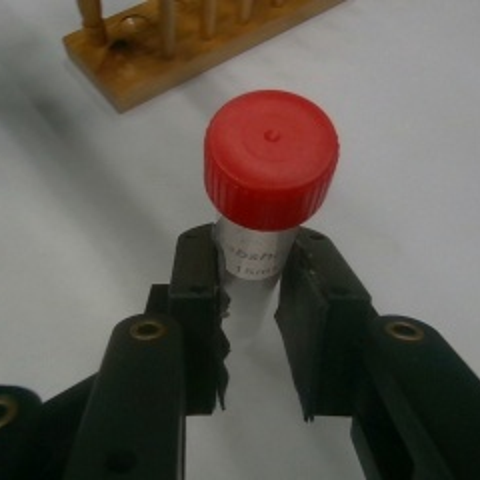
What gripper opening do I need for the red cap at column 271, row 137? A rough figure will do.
roughly 2 centimeters

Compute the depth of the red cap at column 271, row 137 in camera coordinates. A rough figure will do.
roughly 7 centimeters

